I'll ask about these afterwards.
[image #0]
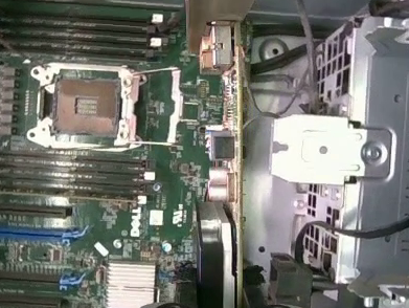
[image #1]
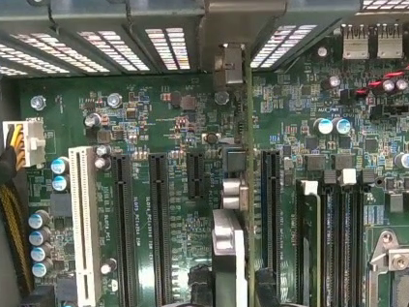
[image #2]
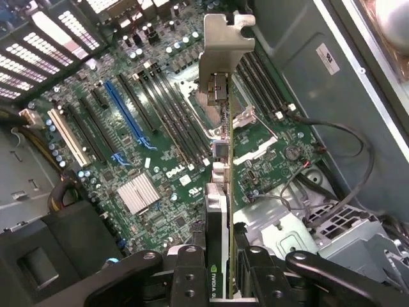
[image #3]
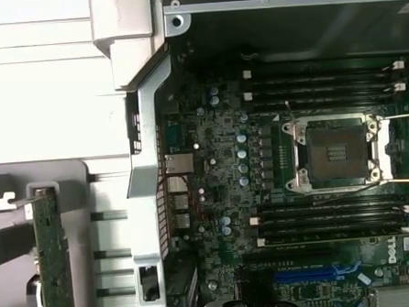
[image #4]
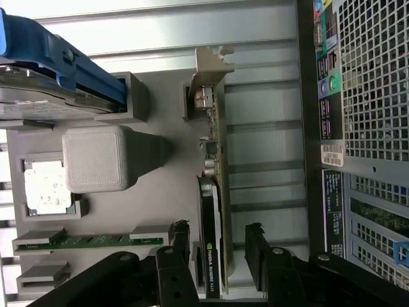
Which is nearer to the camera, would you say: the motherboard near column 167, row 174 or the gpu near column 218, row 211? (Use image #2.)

gpu

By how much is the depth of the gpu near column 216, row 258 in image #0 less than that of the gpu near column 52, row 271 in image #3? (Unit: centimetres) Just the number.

18

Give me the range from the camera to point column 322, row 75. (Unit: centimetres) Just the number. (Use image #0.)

36

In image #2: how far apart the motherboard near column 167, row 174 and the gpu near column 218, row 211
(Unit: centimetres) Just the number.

22

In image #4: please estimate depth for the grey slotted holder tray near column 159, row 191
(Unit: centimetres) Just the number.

25

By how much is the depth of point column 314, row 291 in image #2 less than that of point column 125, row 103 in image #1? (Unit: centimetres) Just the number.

11

